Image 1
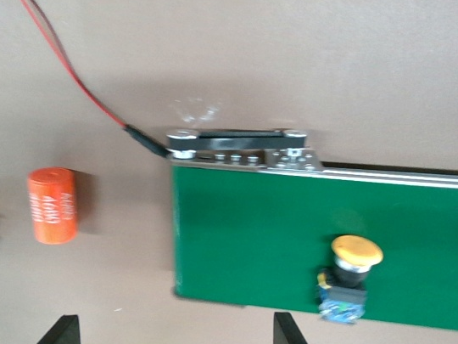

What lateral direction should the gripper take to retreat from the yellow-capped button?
left
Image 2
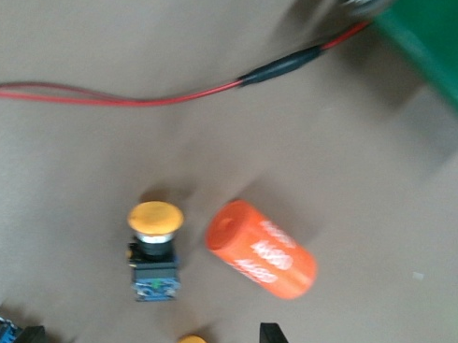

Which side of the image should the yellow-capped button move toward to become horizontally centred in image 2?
right
